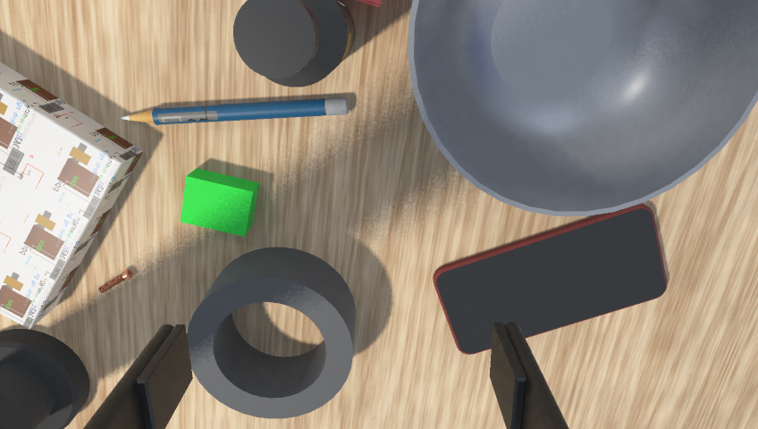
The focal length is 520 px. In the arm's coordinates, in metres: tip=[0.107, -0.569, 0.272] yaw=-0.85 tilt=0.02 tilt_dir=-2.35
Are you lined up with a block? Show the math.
Block: pixel (219, 202)
Going straight down, the gripper lands at: (365, 140)
Error right in the image ≈ -0.096 m
Error up in the image ≈ -0.037 m
Image right, in the arm's axes = (cos(yaw), sin(yaw)) = (cos(-0.85), sin(-0.85)) = (0.660, -0.751)
Image up, in the arm's axes = (-sin(yaw), cos(yaw)) = (0.751, 0.660)
Move = error right · image right + error up · image up = -0.096 · (0.660, -0.751) + (-0.037) · (0.751, 0.660) = (-0.091, 0.048) m
Target = tip + move = (0.107, -0.569) + (-0.091, 0.048) = (0.016, -0.521) m
Distance to move = √((-0.091)² + 0.048²) = 0.103 m
Lined up (within 0.02 m)? 0.103 ≥ 0.02, so no
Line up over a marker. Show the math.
Marker: pixel (243, 111)
Going straight down, the gripper lands at: (365, 140)
Error right in the image ≈ -0.077 m
Error up in the image ≈ 0.021 m
Image right, in the arm's axes = (cos(yaw), sin(yaw)) = (cos(-0.85), sin(-0.85)) = (0.660, -0.751)
Image up, in the arm's axes = (-sin(yaw), cos(yaw)) = (0.751, 0.660)
Move = error right · image right + error up · image up = -0.077 · (0.660, -0.751) + 0.021 · (0.751, 0.660) = (-0.035, 0.072) m
Target = tip + move = (0.107, -0.569) + (-0.035, 0.072) = (0.072, -0.497) m
Distance to move = √((-0.035)² + 0.072²) = 0.080 m
Already lined up (within 0.02 m)? 0.080 ≥ 0.02, so no
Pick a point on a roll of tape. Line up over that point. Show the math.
Roll of tape: pixel (259, 371)
Going straight down, the gripper lands at: (365, 140)
Error right in the image ≈ -0.080 m
Error up in the image ≈ -0.169 m
Image right, in the arm's axes = (cos(yaw), sin(yaw)) = (cos(-0.85), sin(-0.85)) = (0.660, -0.751)
Image up, in the arm's axes = (-sin(yaw), cos(yaw)) = (0.751, 0.660)
Move = error right · image right + error up · image up = -0.080 · (0.660, -0.751) + (-0.169) · (0.751, 0.660) = (-0.180, -0.051) m
Target = tip + move = (0.107, -0.569) + (-0.180, -0.051) = (-0.073, -0.620) m
Distance to move = √((-0.180)² + (-0.051)²) = 0.187 m
Already lined up (within 0.02 m)? 0.187 ≥ 0.02, so no
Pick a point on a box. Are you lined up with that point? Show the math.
Box: pixel (50, 193)
Going straight down, the gripper lands at: (365, 140)
Error right in the image ≈ -0.199 m
Error up in the image ≈ -0.026 m
Image right, in the arm's axes = (cos(yaw), sin(yaw)) = (cos(-0.85), sin(-0.85)) = (0.660, -0.751)
Image up, in the arm's axes = (-sin(yaw), cos(yaw)) = (0.751, 0.660)
Move = error right · image right + error up · image up = -0.199 · (0.660, -0.751) + (-0.026) · (0.751, 0.660) = (-0.151, 0.132) m
Target = tip + move = (0.107, -0.569) + (-0.151, 0.132) = (-0.044, -0.437) m
Distance to move = √((-0.151)² + 0.132²) = 0.201 m
Lined up (within 0.02 m)? 0.201 ≥ 0.02, so no
